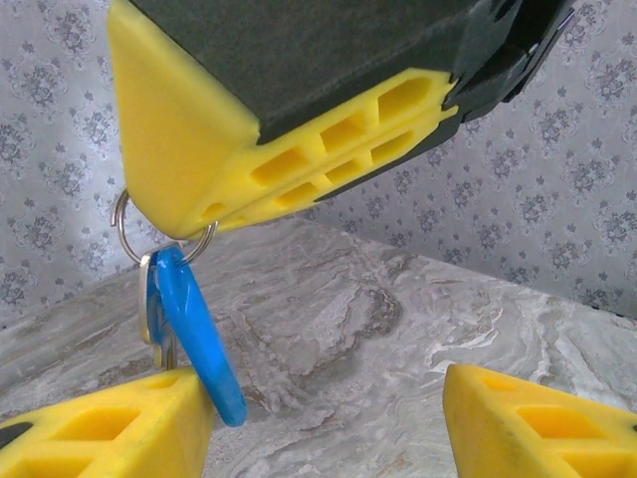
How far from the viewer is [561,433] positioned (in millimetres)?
71

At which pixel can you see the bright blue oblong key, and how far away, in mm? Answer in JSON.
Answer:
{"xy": [192, 334], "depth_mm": 80}

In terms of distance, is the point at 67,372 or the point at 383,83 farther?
the point at 67,372

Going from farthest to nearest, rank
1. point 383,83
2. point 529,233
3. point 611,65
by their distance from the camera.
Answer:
point 529,233
point 611,65
point 383,83

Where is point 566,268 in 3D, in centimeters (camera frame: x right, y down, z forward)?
(39.0, 4.6, 62.0)

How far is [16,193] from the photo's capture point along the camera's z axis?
527 mm

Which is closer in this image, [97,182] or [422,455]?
[422,455]

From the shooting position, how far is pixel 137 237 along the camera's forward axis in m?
0.686

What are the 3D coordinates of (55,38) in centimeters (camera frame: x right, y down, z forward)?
(-36.0, -27.0, 51.9)

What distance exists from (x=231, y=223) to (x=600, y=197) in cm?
63.5

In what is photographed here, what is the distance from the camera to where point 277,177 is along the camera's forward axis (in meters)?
0.073

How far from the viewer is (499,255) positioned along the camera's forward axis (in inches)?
26.82

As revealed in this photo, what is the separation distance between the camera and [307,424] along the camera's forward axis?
384mm

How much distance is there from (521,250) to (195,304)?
2.222 feet

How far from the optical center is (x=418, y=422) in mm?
385

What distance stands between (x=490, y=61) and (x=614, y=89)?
1.910 feet

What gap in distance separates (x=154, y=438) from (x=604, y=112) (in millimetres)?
647

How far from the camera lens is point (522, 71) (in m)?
0.081
